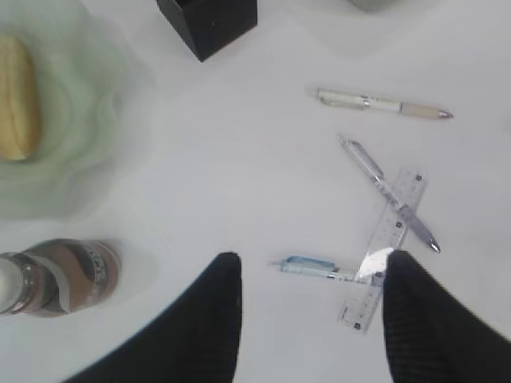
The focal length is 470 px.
Query: If the jaws kept going straight ahead, would they pass within 4cm of the black pen holder at pixel column 214, row 1? (Y/N)
Result: N.
Query: The grey pen at pixel column 353, row 148 - right of the hand or not? (Y/N)
Result: Y.
Query: Tell me whether the pale green plate at pixel column 81, row 67 is left or right of the end effector. Answer in a sentence.
Result: From the hand's current position, the pale green plate at pixel column 81, row 67 is to the left.
Query: Determine the axial distance between the fingertips and the pale green plate at pixel column 81, row 67. Answer in a sentence.
Result: Measured along the approach axis, the fingertips are short of the pale green plate at pixel column 81, row 67 by 33.8cm.
Query: By how much should the gripper move forward to bring its tips level with the black pen holder at pixel column 214, row 1? Answer in a sentence.
Result: The gripper's remaining advance to be level with the black pen holder at pixel column 214, row 1 is 29.6cm.
